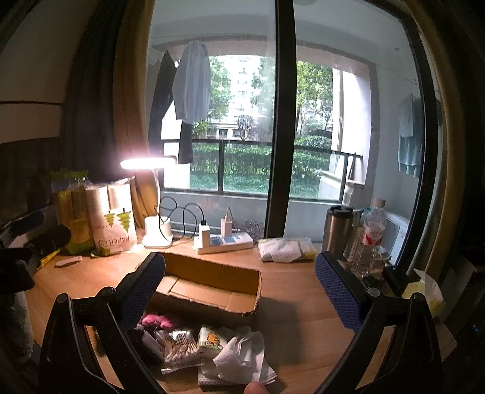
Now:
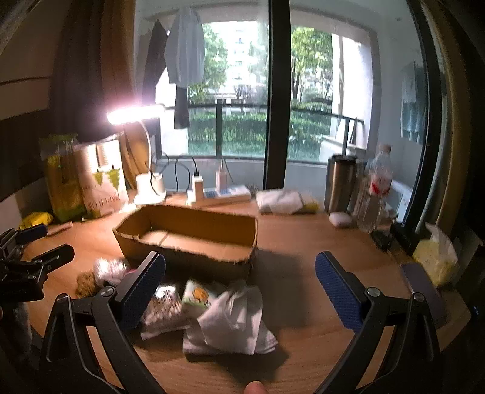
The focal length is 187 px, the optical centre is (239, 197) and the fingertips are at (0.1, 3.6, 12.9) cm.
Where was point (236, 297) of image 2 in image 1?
[243, 340]
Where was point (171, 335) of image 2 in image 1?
[187, 371]
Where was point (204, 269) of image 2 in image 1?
[214, 317]
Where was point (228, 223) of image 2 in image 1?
[234, 274]
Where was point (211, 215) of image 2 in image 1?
[219, 266]
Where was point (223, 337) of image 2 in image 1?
[233, 372]
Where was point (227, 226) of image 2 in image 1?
[234, 277]
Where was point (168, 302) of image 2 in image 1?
[185, 344]
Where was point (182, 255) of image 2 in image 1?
[196, 305]
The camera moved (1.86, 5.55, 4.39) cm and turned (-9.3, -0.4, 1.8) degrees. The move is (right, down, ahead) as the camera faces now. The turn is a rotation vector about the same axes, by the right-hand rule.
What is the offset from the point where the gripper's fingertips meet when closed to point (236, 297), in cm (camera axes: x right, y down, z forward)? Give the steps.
Same point in image 1: (243, 340)
Lens distortion: too large to triangulate
Estimated depth: about 22.6 cm
Right of the camera: about -0.4 cm
Down from the camera: about 13.3 cm
From the fingertips = (right, down, depth) - fingertips = (-0.4, 13.3, 22.6) - (0.1, 3.6, 12.9) = (-0.5, 9.7, 9.7) cm
Would the fingertips close on that exact spot? no
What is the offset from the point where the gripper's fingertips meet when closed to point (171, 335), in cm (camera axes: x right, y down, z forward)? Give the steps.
Same point in image 1: (187, 371)
Lens distortion: large, but it has little effect on this depth
Without the rotation = (187, 371) rotated by (9.3, 0.4, -1.8) degrees = (199, 322)
Disparity in x = 199 - 171 = 28 px
Pixels from centre = 199 - 239 = -40 px
Depth = (focal length * move right - pixels from centre * move ahead) / disparity = (187 * 1.86 - (-40) * 4.39) / 28 = (347.82 - (-175.6)) / 28 = 523.42 / 28 = 18.7 cm
Right of the camera: about -9.1 cm
Down from the camera: about 18.5 cm
From the fingertips = (right, down, depth) - fingertips = (-9.1, 18.5, 18.7) - (0.1, 3.6, 12.9) = (-9.2, 14.9, 5.8) cm
Would the fingertips close on that exact spot? no
